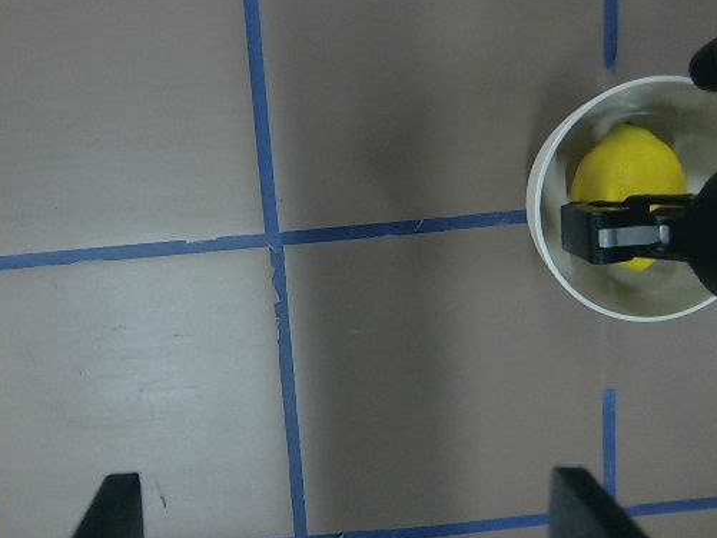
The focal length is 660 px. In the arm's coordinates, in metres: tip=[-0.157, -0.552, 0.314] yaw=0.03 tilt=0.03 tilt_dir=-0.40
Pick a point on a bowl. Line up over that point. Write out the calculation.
Bowl: pixel (701, 122)
Going straight down, the gripper lands at: (299, 270)
Offset right in the picture ≈ 0.257 m
Offset up in the picture ≈ 0.096 m
Picture right, in the arm's axes = (cos(yaw), sin(yaw)) = (cos(0.03), sin(0.03)) = (1.000, 0.030)
Picture up, in the arm's axes = (-sin(yaw), cos(yaw)) = (-0.030, 1.000)
Move = offset right · picture right + offset up · picture up = 0.257 · (1.000, 0.030) + 0.096 · (-0.030, 1.000) = (0.254, 0.104) m
Goal = tip + move = (-0.157, -0.552) + (0.254, 0.104) = (0.097, -0.448) m
Distance to move = √(0.254² + 0.104²) = 0.274 m
Lined up to begin with (within 0.02 m)? 0.274 ≥ 0.02, so no
